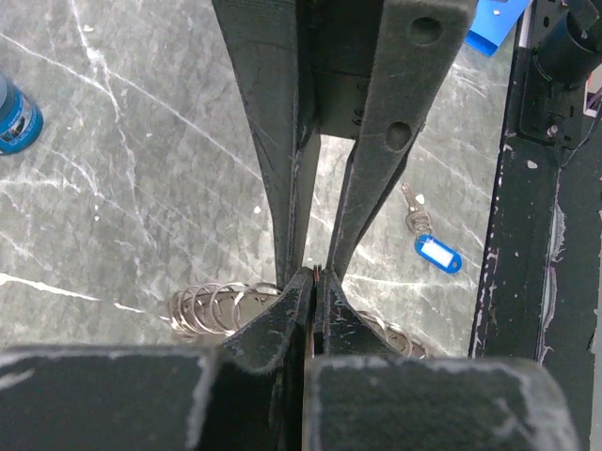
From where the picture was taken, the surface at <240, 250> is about 38.1 cm away.
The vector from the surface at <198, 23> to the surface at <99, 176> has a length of 19.5 cm.
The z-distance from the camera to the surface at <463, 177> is 40.5 cm.
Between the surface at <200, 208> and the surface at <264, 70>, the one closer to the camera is the surface at <264, 70>.
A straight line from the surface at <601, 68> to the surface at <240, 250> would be 44.7 cm long.
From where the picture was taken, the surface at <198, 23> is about 44.7 cm away.
